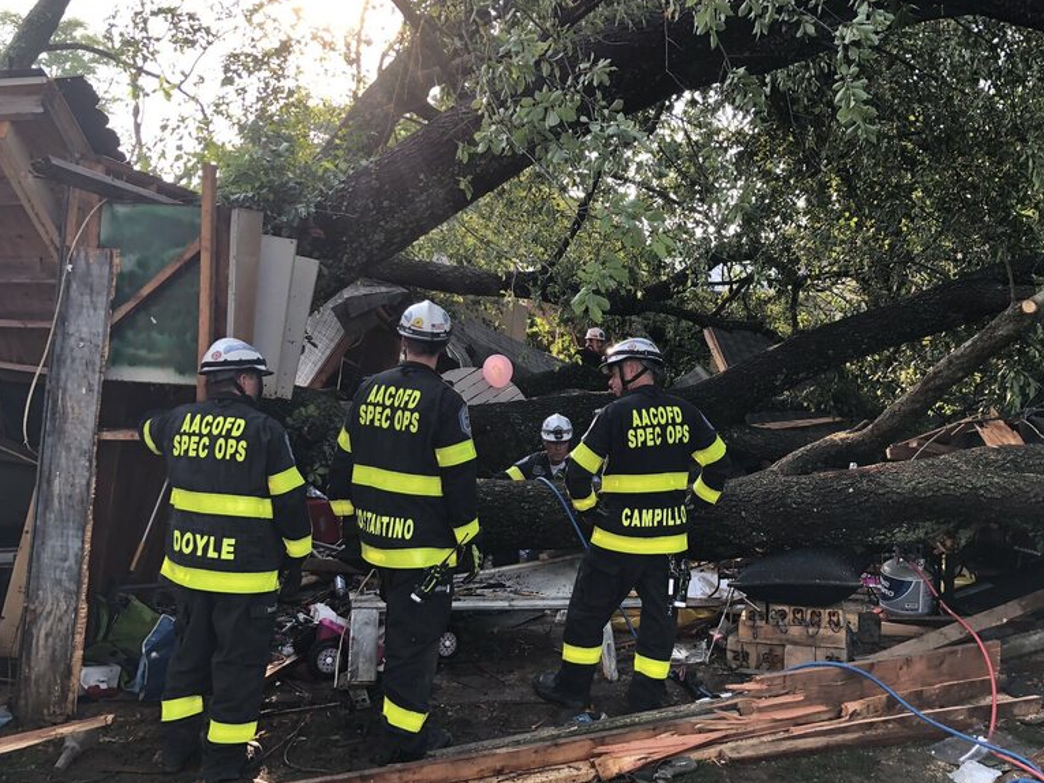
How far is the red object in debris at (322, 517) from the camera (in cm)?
604.7
